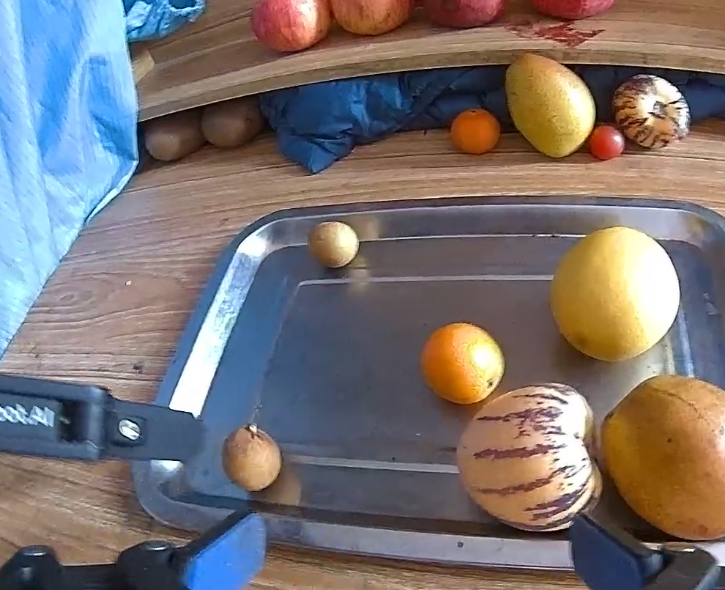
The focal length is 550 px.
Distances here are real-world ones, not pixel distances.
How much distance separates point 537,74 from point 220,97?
9.65 inches

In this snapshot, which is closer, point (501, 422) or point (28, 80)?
point (501, 422)

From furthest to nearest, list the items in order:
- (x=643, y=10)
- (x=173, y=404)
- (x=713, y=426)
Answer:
1. (x=643, y=10)
2. (x=173, y=404)
3. (x=713, y=426)

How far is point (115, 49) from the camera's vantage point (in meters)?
0.404

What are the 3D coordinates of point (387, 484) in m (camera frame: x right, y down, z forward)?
(0.010, 0.079, 0.221)

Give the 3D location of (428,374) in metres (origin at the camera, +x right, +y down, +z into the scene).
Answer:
(0.028, 0.034, 0.233)

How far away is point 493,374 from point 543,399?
4.8cm

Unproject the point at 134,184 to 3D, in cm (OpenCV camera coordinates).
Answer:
(-21.5, -11.0, 48.0)

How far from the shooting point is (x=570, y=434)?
16.6 cm

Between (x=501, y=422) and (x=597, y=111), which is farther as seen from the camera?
(x=597, y=111)

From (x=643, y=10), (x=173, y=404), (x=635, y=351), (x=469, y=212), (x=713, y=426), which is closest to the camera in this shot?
(x=713, y=426)

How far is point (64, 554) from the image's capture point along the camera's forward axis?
23.7 centimetres

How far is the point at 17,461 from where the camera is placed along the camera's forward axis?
0.291 metres

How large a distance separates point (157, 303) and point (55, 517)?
0.502 ft

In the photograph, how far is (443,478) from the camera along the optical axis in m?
0.216

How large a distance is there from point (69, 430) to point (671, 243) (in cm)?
29.5

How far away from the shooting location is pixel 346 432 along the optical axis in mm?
245

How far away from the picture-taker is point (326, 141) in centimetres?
40.1

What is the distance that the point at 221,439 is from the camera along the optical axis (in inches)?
10.23

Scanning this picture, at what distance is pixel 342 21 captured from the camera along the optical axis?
1.270ft

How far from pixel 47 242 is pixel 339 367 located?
0.311m

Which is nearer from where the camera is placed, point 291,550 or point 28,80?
point 291,550

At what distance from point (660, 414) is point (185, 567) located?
0.152m
